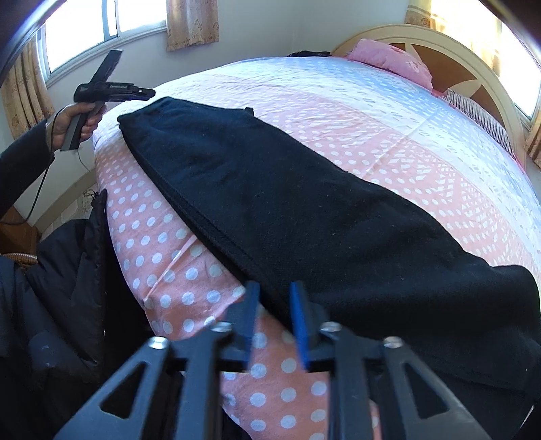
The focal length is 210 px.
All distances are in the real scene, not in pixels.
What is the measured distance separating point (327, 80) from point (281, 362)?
64.9cm

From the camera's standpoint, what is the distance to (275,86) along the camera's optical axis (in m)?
0.409

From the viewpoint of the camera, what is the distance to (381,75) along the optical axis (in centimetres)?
71.3

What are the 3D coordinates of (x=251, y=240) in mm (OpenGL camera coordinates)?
(-15, -5, -146)

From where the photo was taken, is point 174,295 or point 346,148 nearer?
point 174,295

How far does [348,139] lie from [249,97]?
0.232 m

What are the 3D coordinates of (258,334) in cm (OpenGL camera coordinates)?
(-0.9, -6.4, -12.0)

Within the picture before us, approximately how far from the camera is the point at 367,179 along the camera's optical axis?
208 mm

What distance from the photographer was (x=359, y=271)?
129 mm

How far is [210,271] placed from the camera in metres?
0.149

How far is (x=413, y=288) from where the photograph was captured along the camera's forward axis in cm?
11.2

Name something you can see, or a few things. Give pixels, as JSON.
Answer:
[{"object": "dark jacket", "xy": [61, 288]}, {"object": "pink pillow", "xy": [392, 58]}]

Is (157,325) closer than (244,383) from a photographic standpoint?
No

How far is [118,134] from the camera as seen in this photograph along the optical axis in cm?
29.7

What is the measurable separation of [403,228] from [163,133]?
0.314 meters

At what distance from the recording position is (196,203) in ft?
0.554

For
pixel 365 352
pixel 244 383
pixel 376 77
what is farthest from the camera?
pixel 376 77

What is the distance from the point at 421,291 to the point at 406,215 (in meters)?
0.071
